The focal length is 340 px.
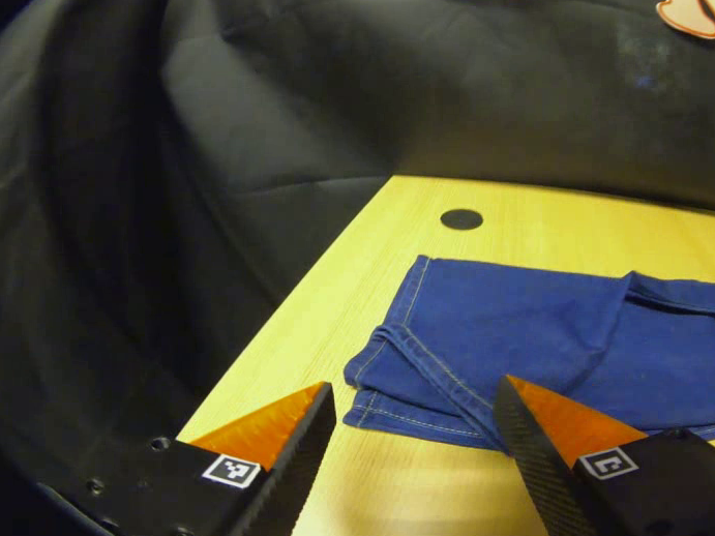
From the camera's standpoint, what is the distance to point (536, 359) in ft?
0.652

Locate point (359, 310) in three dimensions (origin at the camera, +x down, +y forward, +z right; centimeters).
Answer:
(4.3, 28.9, 0.1)

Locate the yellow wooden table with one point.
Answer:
[410, 504]

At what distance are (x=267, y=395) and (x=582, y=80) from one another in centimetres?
52.3

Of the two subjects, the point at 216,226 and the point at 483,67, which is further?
the point at 216,226

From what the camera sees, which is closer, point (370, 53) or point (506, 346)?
point (506, 346)

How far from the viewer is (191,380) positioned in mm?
549

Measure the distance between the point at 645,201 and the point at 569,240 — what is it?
0.225 m

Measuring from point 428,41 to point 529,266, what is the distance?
14.01 inches

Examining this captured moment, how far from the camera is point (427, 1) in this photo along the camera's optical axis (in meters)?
0.291

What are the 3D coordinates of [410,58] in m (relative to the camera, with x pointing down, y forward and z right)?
(-0.325, 0.365, 0.060)

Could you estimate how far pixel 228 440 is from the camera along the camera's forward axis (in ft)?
0.309

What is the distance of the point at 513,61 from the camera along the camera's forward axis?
1.023 feet

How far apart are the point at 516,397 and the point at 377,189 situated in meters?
0.471

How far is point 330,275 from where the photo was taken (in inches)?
13.46

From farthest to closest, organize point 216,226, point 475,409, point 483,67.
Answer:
1. point 216,226
2. point 483,67
3. point 475,409

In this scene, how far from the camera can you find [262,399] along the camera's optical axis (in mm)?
226

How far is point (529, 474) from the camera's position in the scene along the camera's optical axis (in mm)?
82
